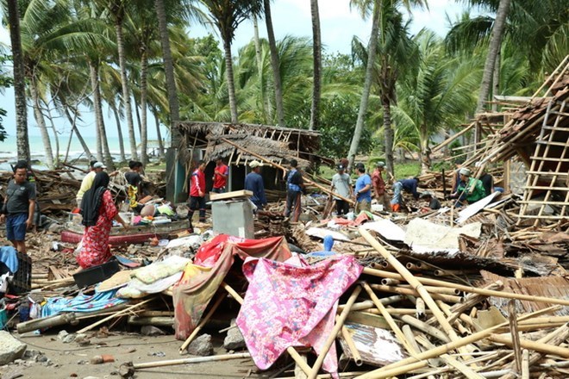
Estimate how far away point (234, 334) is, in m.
5.84
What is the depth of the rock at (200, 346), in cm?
586.9
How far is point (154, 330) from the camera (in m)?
6.55
